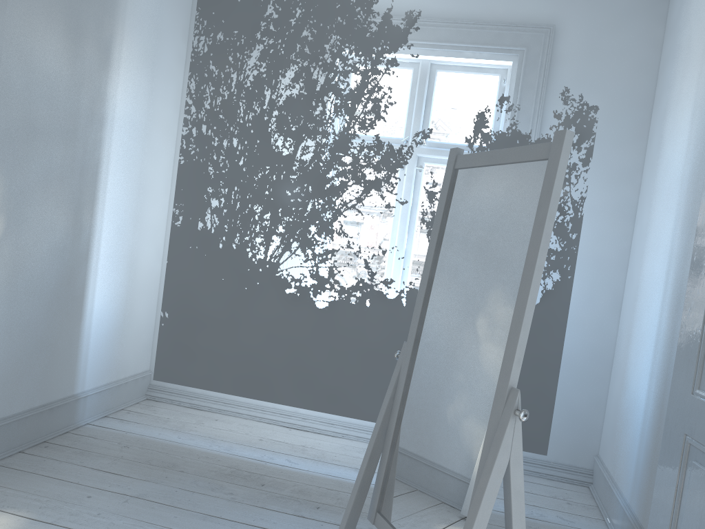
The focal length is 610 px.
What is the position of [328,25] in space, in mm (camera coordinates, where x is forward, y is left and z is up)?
(3169, 123, 1300)

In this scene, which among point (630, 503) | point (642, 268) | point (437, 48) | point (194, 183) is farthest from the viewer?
point (437, 48)

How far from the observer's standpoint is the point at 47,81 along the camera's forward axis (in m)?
2.75

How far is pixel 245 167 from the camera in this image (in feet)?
10.8

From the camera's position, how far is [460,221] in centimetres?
172

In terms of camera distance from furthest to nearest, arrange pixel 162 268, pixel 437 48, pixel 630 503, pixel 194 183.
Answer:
pixel 162 268
pixel 437 48
pixel 194 183
pixel 630 503

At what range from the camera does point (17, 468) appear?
269 centimetres

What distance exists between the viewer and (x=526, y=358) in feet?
9.86

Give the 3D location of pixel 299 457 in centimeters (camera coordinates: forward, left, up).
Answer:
(328, 29, -98)

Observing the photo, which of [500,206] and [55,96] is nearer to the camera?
[500,206]

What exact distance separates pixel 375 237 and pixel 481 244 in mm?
2213

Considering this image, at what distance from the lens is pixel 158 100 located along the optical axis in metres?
3.66

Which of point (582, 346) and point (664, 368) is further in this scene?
point (582, 346)

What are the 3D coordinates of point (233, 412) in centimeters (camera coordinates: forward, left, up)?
(385, 75, -86)

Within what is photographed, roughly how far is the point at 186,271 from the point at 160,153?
0.88 m

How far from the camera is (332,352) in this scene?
3.21 m

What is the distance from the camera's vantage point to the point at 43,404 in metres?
3.03

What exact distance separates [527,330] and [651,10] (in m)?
2.79

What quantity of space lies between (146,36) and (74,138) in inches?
33.2

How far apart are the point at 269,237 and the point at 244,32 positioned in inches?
43.5

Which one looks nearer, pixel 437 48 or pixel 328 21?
pixel 328 21

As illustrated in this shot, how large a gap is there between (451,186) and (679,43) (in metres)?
2.00

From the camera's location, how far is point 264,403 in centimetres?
385
